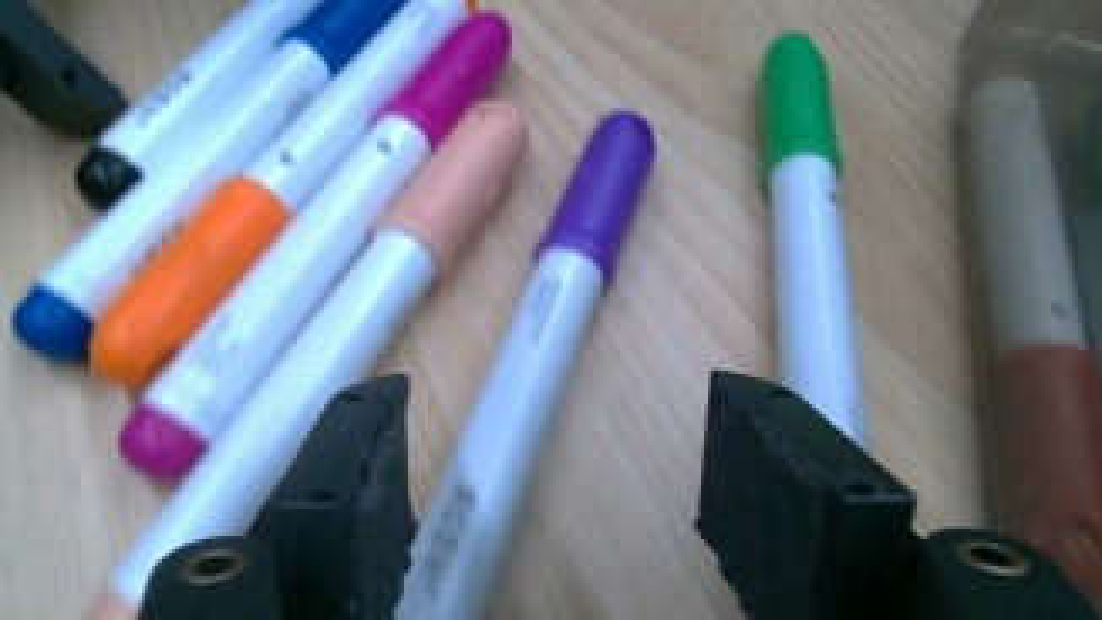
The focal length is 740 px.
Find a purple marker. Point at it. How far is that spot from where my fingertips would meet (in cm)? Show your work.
Where the fingertips would meet: at (555, 420), depth ≈ 11.2 cm
Purple marker: at (470, 520), depth ≈ 12.0 cm
Ahead = object depth - fingertip depth = 12.0 - 11.2 = 0.8 cm
Right of the fingertips ≈ -1.3 cm
Down from the fingertips ≈ 1.7 cm
Distance = √(ahead² + right² + down²) = √(0.8² + (-1.3)² + 1.7²) = 2.3 cm
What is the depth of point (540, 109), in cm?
18.7
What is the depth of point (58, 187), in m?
0.164
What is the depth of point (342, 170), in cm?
15.4
